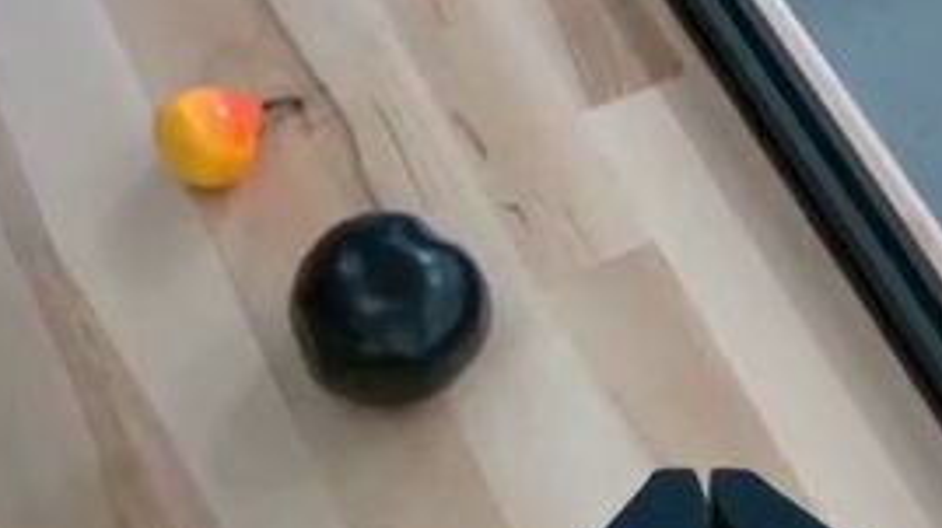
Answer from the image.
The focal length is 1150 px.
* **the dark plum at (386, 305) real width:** 57 mm.
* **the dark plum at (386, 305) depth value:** 322 mm.
